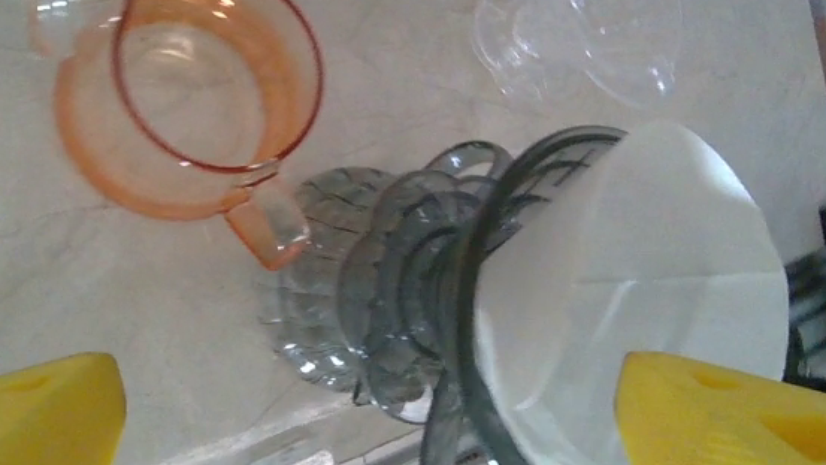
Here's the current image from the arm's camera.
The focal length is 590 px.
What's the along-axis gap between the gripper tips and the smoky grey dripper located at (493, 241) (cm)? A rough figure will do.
6

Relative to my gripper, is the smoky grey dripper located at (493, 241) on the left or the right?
right

